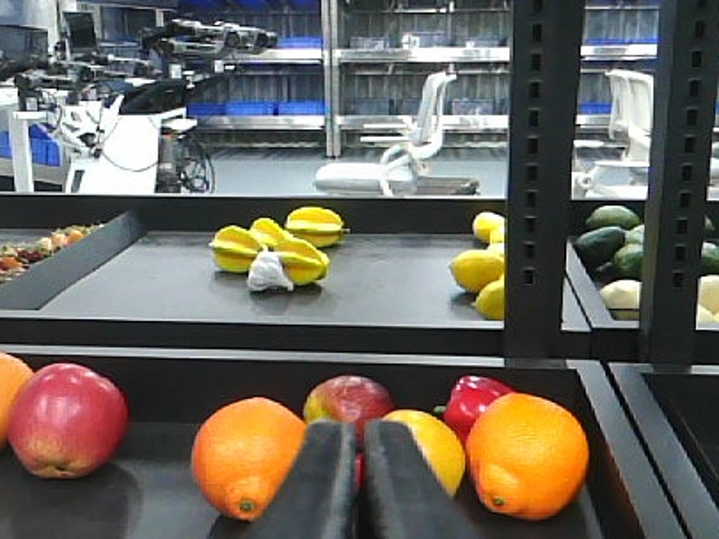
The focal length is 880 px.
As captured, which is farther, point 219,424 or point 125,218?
point 125,218

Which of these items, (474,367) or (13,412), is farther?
(474,367)

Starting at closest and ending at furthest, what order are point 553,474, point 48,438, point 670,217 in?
point 553,474 → point 48,438 → point 670,217

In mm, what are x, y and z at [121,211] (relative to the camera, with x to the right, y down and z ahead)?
(-442, -107, 1646)

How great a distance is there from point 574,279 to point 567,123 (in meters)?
0.322

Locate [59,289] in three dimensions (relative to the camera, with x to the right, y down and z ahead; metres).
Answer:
(-0.434, 0.030, 1.285)

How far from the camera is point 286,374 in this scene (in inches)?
32.77

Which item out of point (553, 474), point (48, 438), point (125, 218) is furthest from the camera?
point (125, 218)

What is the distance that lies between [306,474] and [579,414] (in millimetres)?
709

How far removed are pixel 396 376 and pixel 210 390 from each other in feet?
0.591

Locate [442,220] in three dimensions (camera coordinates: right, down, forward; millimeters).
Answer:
(150, -88, 1582)

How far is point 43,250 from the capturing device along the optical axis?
4.711ft

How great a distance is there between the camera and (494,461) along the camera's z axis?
654mm

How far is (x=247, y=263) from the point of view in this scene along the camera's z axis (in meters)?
1.348

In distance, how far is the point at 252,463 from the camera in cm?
64.7

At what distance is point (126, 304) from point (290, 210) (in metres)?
0.446

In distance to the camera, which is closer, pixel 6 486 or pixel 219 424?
pixel 219 424

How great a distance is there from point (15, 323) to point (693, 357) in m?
0.709

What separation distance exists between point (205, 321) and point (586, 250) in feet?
2.078

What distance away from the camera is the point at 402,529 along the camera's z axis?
0.089m

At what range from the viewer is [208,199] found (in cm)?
162.5

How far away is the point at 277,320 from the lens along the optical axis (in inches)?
36.99

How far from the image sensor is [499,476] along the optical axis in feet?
2.129
